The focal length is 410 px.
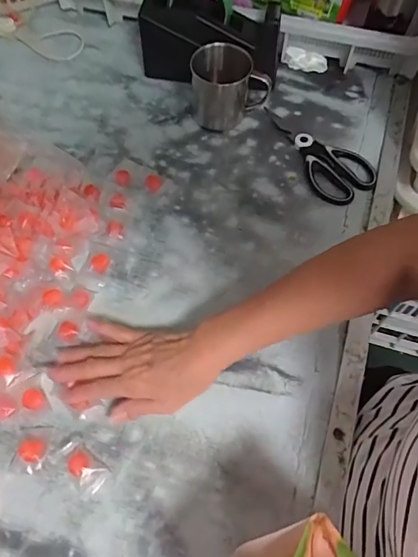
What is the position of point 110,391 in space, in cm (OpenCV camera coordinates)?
(-9.7, 11.2, 39.6)

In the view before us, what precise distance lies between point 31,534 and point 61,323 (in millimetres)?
205

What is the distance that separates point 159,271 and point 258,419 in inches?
8.09

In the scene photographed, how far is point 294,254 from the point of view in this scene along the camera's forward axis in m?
0.510

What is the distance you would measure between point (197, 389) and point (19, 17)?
704 mm

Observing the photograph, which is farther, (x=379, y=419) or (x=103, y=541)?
(x=379, y=419)

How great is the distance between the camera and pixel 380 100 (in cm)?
63.5

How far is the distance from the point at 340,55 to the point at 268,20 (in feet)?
0.462

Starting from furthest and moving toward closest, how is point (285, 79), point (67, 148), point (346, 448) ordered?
point (285, 79) → point (67, 148) → point (346, 448)

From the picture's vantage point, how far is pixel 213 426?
410 millimetres

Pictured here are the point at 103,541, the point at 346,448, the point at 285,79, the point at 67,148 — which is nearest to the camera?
the point at 103,541

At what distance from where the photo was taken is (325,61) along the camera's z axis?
67.0cm

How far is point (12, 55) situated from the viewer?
699 mm

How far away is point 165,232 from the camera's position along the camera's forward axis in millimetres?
525

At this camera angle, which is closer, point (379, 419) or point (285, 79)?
point (379, 419)

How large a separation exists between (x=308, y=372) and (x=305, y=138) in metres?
0.331

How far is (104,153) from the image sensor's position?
58.9 cm

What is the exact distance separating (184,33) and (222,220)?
0.280m

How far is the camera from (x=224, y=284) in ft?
1.586

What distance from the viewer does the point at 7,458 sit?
1.288 ft

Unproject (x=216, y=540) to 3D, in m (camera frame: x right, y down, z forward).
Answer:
(0.006, 0.238, 0.362)

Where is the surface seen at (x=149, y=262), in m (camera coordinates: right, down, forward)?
(-0.073, -0.019, 0.504)

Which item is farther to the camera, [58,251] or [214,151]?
[214,151]
